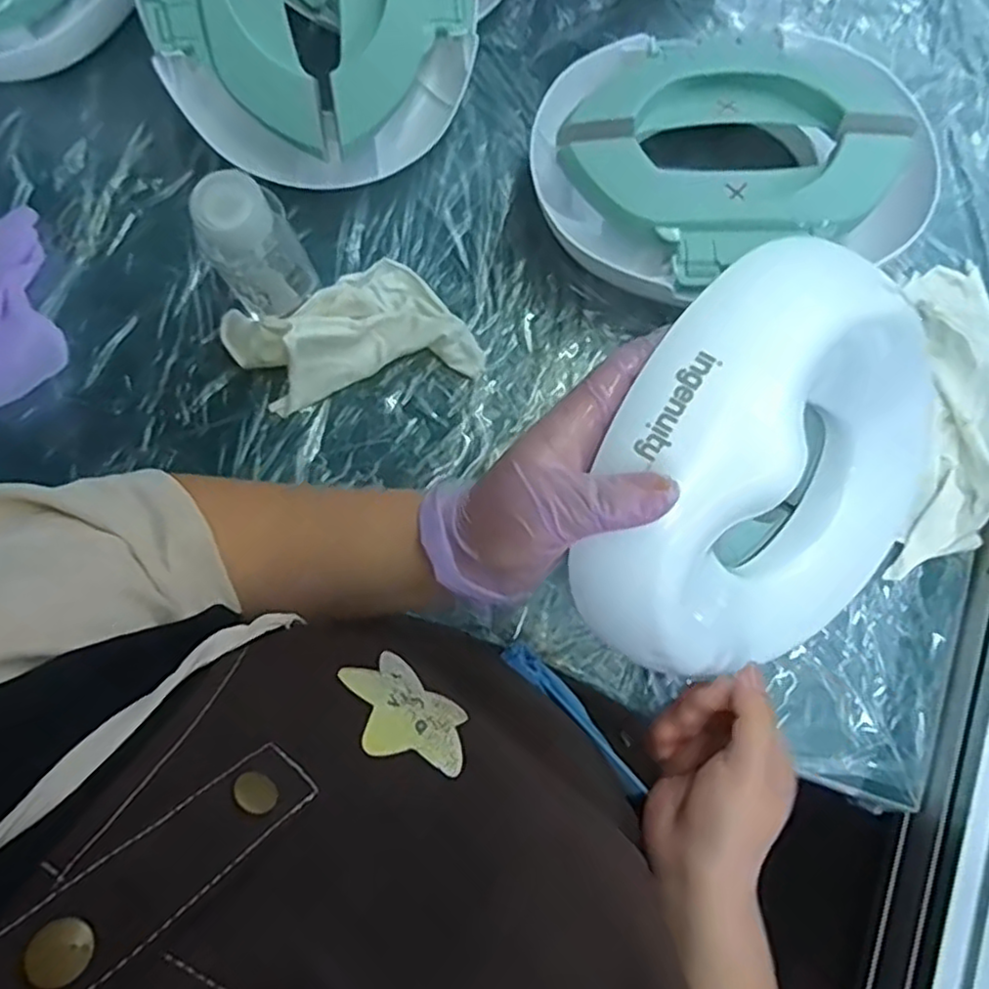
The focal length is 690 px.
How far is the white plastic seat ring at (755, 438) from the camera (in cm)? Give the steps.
Edges: (886, 276), (629, 659)
Actual size ≈ 24.8 cm
Size in pixels = √((886 − 629)² + (659 − 276)²) = 461 px
Depth = focal length × actual size ÷ size in pixels = 690 × 24.8 ÷ 461 = 37.1 cm
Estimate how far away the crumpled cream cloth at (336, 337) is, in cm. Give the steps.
Edges: (233, 359), (453, 313)
Actual size ≈ 17.7 cm
Size in pixels = √((453 − 233)² + (359 − 313)²) = 225 px
Depth = focal length × actual size ÷ size in pixels = 690 × 17.7 ÷ 225 = 54.3 cm
